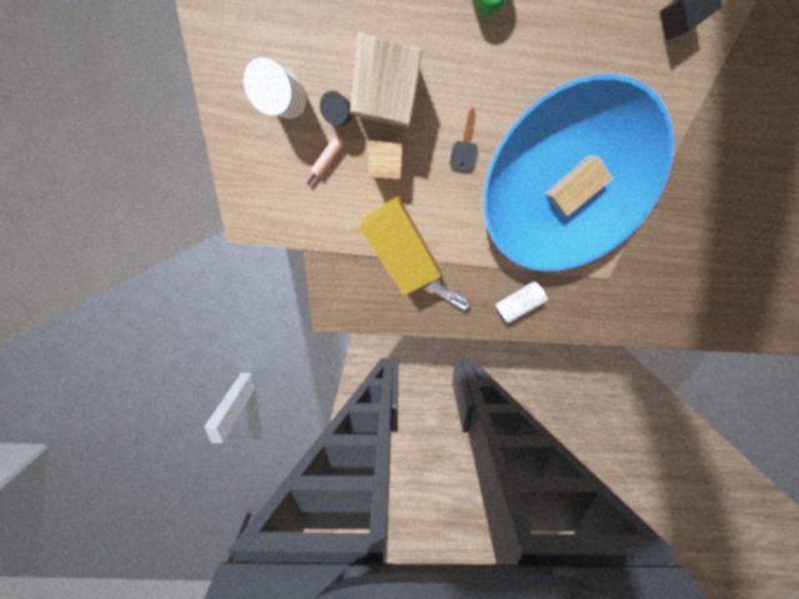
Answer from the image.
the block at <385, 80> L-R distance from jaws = left 22 mm
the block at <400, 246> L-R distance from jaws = left 11 mm
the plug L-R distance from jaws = left 78 mm
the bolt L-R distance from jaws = right 41 mm
